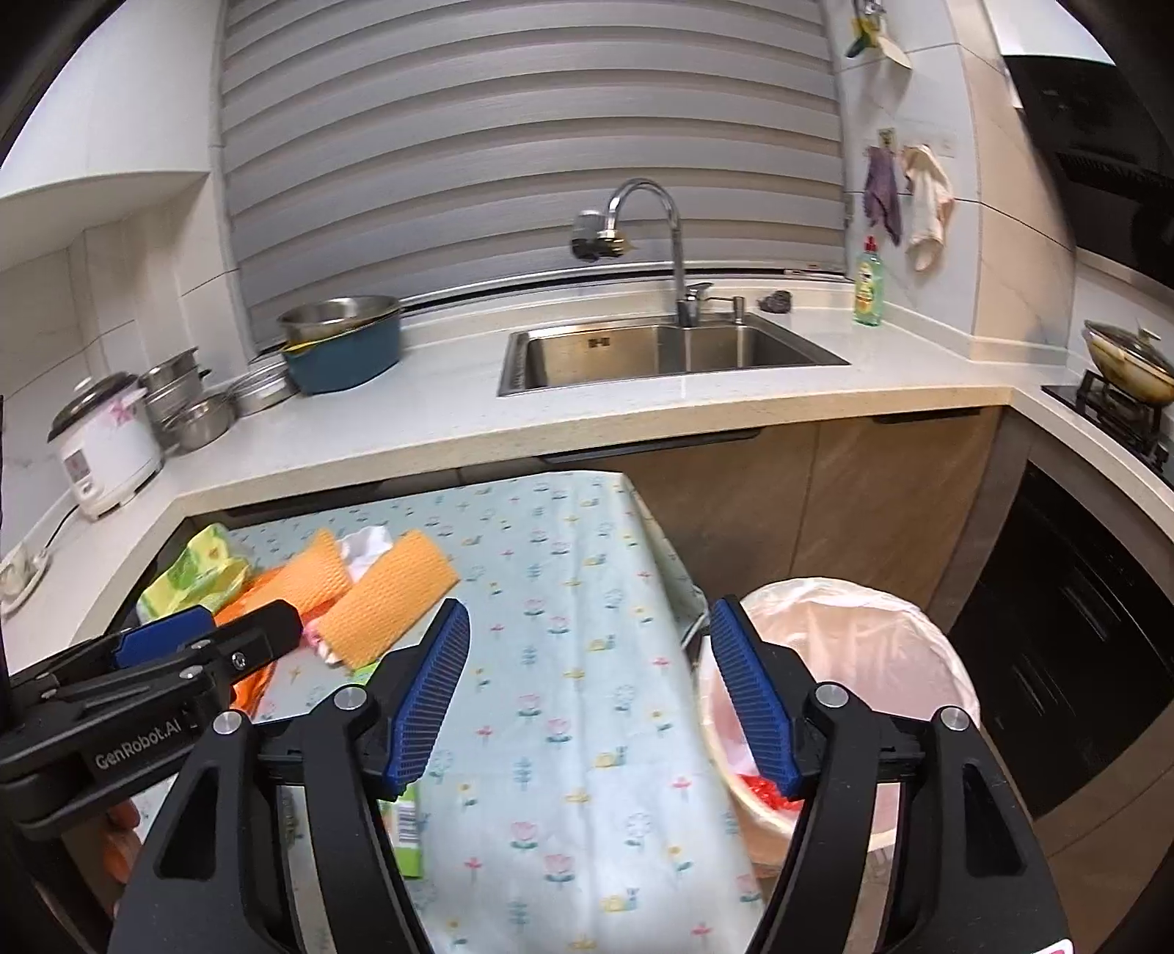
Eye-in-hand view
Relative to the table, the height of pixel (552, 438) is 2 inches.
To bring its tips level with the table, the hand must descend 7 inches.
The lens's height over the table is 11 inches.
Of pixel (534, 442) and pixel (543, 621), pixel (543, 621) is lower.
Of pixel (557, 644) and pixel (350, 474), pixel (557, 644) is lower.
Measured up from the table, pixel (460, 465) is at 1 inch.
